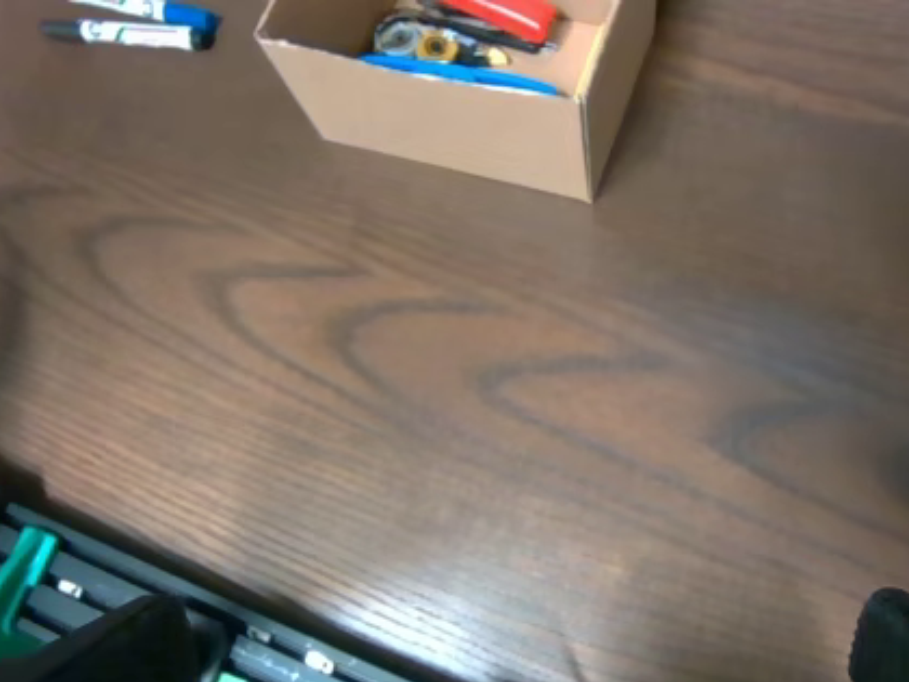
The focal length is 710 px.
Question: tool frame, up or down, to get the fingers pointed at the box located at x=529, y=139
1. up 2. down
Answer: 1.

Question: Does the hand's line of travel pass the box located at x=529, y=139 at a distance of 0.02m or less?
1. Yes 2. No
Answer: 2.

